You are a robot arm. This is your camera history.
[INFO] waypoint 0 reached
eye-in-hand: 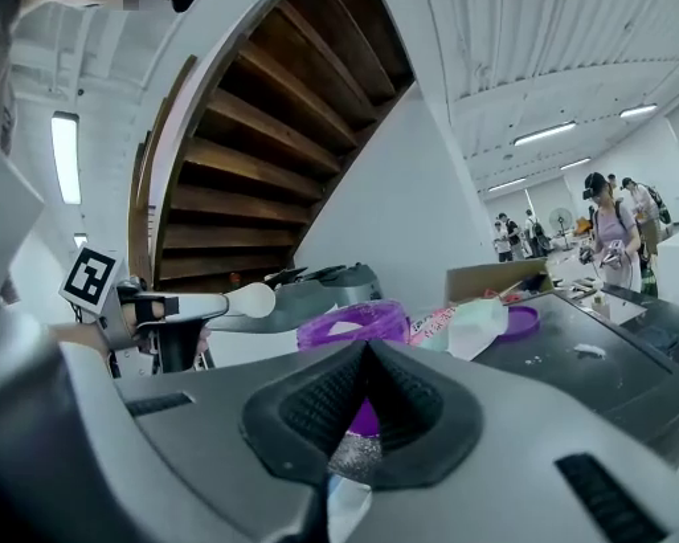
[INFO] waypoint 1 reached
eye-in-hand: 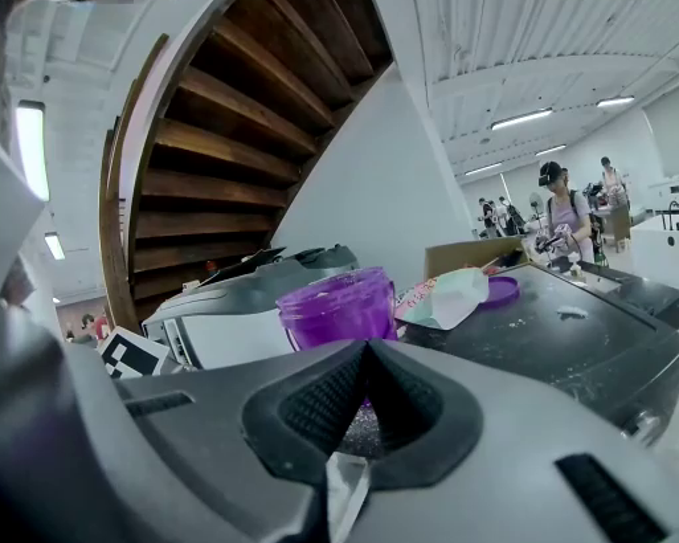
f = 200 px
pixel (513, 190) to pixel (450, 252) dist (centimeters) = 425.8
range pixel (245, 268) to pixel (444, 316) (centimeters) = 64.8
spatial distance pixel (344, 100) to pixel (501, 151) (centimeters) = 377.8
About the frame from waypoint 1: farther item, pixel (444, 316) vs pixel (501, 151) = pixel (501, 151)
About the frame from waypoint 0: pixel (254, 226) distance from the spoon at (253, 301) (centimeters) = 159.1
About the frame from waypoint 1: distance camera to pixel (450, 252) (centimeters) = 94.8
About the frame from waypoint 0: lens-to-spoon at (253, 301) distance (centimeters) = 26.7
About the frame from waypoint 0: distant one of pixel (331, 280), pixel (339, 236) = pixel (339, 236)
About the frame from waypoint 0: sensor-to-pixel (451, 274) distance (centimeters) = 93.9
